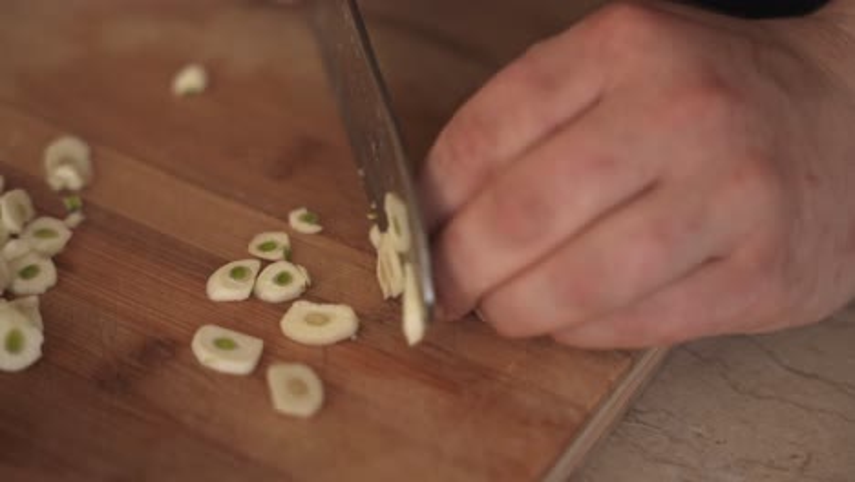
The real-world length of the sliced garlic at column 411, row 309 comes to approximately 17 mm.
